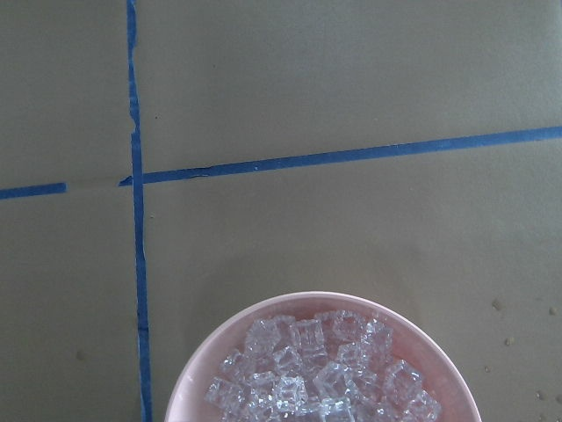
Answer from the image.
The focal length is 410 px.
<question>When you look at this picture and think about how far things are from the camera, which would you say is nearer, the spot at 234,148 or the spot at 212,409?</question>
<answer>the spot at 212,409</answer>
<question>Where along the depth axis is the spot at 447,167, counting from the camera? A rough figure will do.</question>
<answer>359 mm</answer>
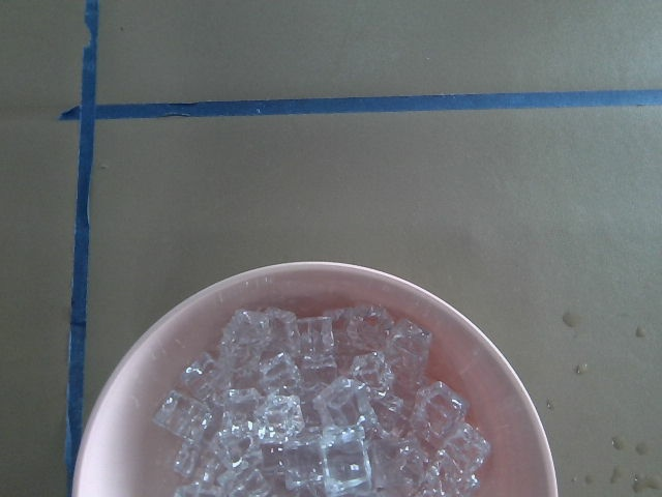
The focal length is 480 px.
<question>Where along the depth axis is the spot at 418,67, counting from the camera? A rough figure will do.</question>
<answer>318 mm</answer>
